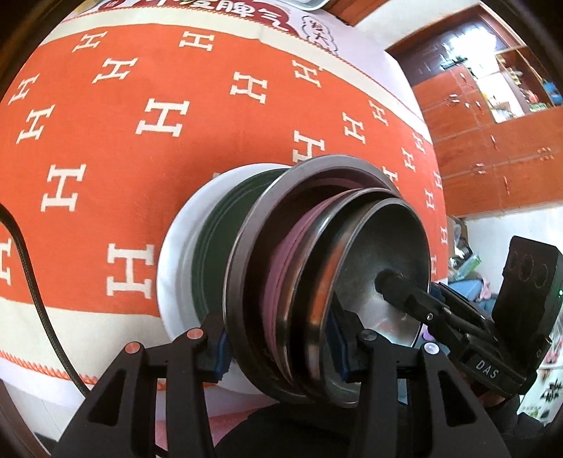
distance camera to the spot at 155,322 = 6.0 in.
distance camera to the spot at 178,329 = 5.7 in.
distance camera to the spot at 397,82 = 17.6 in.
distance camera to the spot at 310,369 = 3.3 in.
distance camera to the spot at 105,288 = 5.3 in.
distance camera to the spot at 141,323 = 5.7 in.
